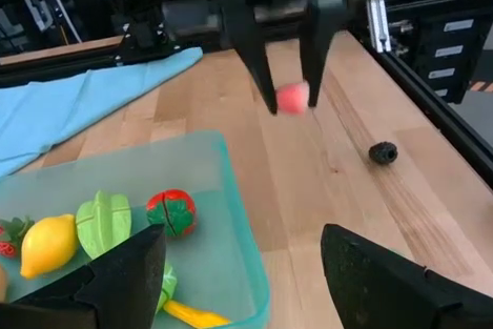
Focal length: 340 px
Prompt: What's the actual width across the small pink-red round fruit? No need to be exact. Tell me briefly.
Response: Best guess: 1 inch.

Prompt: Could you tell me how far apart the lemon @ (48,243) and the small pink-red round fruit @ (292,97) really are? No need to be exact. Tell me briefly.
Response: About 9 inches.

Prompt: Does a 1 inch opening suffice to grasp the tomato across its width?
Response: no

